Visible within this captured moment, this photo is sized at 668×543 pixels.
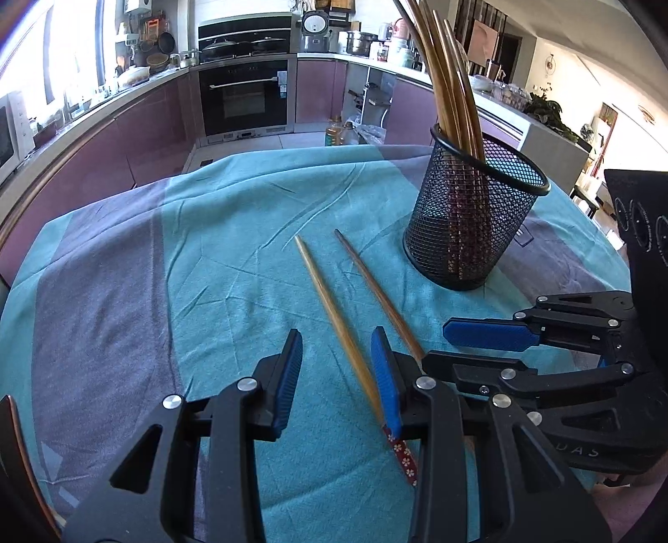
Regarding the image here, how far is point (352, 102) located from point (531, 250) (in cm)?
197.1

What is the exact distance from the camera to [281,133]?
2.14 meters

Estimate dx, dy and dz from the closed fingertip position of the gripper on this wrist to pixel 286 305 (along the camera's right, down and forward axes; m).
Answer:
(-0.030, -0.013, 0.027)

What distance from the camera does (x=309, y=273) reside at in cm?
17.4

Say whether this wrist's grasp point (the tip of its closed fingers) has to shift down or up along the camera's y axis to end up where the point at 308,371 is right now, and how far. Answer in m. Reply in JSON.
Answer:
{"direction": "down", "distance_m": 0.020}

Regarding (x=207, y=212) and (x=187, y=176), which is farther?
(x=187, y=176)

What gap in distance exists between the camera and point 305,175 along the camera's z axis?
0.799 ft

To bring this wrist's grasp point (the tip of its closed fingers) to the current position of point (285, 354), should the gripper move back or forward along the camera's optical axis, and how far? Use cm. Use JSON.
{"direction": "back", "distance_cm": 3.4}

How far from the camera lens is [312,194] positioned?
231 mm

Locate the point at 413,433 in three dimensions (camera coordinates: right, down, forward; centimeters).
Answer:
(2.3, 4.9, 6.3)

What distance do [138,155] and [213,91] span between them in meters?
1.31

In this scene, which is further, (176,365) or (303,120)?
(303,120)

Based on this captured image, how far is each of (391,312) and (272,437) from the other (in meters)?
0.11

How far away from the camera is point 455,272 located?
0.557 ft

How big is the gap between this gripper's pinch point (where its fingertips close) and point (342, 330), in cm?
1.5

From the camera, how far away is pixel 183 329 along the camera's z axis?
13.7 cm

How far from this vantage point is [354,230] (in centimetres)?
20.8

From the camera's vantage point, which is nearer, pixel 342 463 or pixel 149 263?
pixel 342 463

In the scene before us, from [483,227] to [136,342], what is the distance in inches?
9.15

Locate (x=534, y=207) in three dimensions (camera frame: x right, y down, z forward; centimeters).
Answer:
(29.1, -9.1, 28.5)

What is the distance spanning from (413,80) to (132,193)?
1.22 meters

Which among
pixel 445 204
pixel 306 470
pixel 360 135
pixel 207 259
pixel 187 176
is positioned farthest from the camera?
pixel 360 135

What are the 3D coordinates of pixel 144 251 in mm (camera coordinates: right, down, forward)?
(-157, -15, 168)

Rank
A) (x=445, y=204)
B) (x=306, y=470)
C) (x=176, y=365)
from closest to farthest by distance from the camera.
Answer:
(x=306, y=470) < (x=176, y=365) < (x=445, y=204)

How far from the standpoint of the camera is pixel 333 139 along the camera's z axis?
5.538 feet

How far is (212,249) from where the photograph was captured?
18.1 centimetres

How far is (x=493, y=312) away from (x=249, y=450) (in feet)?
0.60
